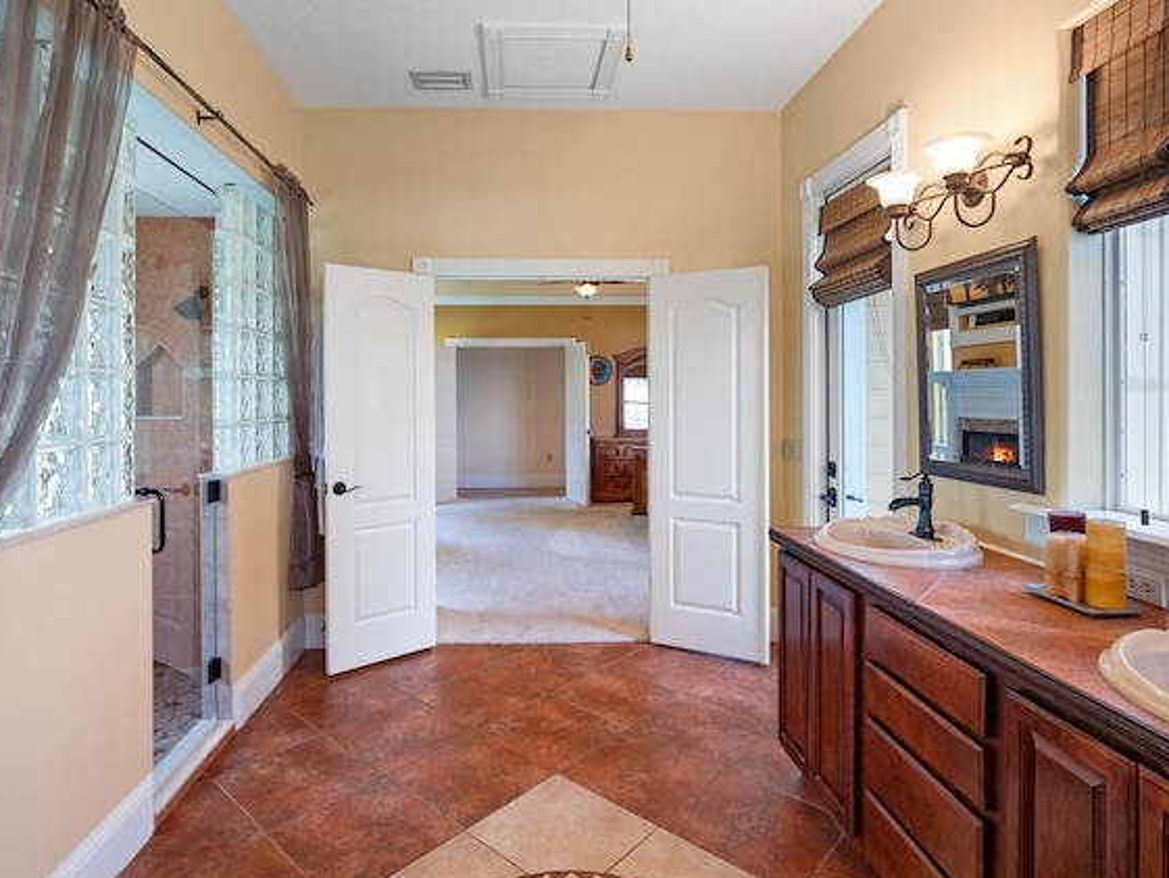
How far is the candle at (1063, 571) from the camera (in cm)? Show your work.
Edges: (1065, 532), (1063, 599)
Real size ~ 16.3 cm
Size in pixels = sqrt((1065 - 1063)**2 + (599 - 532)**2) = 67 px
Focal length ~ 620 px
Depth = focal length * real size / size in pixels = 620 * 16.3 / 67 = 150.8 cm
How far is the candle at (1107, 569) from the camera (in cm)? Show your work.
Edges: (1105, 518), (1105, 611)
Real size ~ 21.6 cm
Size in pixels = 611 - 518 = 93 px
Depth = focal length * real size / size in pixels = 620 * 21.6 / 93 = 144.0 cm
